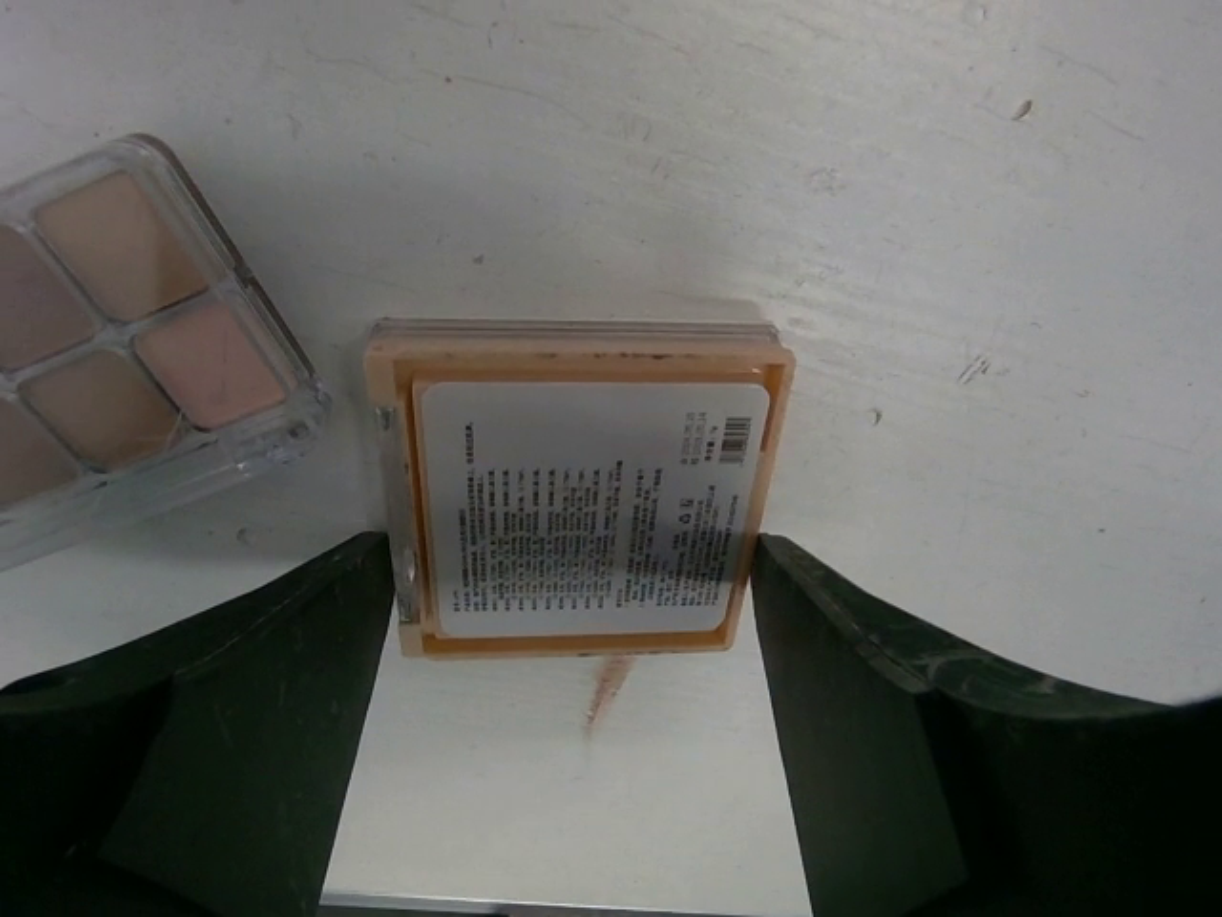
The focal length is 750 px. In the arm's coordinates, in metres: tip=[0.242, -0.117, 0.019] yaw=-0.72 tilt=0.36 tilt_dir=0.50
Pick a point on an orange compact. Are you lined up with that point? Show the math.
Orange compact: pixel (577, 501)
Where the gripper would land: (569, 550)
Gap right in the image ≈ 0.001 m
Gap up in the image ≈ 0.017 m
Image right, in the arm's axes = (cos(yaw), sin(yaw)) = (cos(-0.72), sin(-0.72)) = (0.752, -0.659)
Image up, in the arm's axes = (-sin(yaw), cos(yaw)) = (0.659, 0.752)
Move = gap right × image right + gap up × image up = 0.001 × (0.752, -0.659) + 0.017 × (0.659, 0.752) = (0.012, 0.012) m
New position = tip + move = (0.242, -0.117) + (0.012, 0.012) = (0.254, -0.105) m
Distance to move = √(0.012² + 0.012²) = 0.017 m
Lined up (within 0.02 m)? 0.017 < 0.02, so yes
